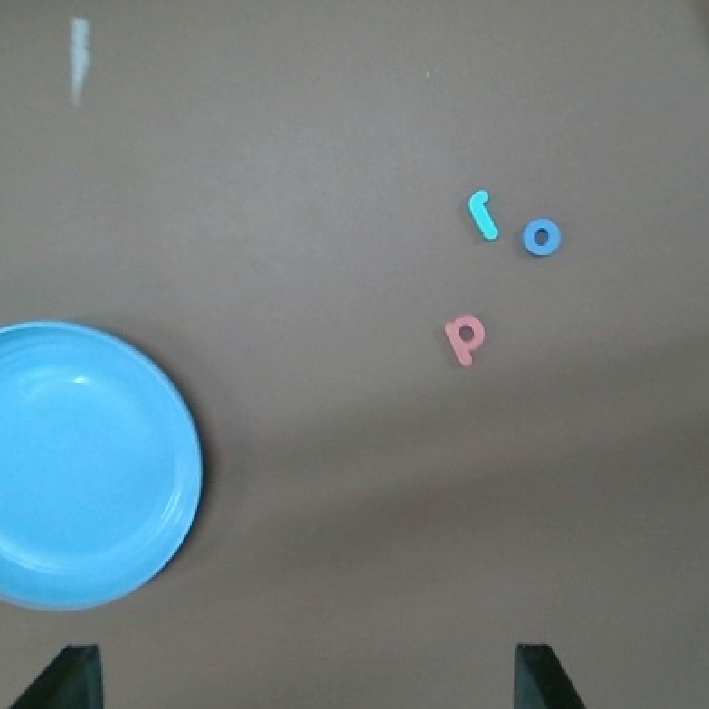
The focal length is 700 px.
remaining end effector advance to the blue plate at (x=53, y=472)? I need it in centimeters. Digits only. 32.5
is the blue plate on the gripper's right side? No
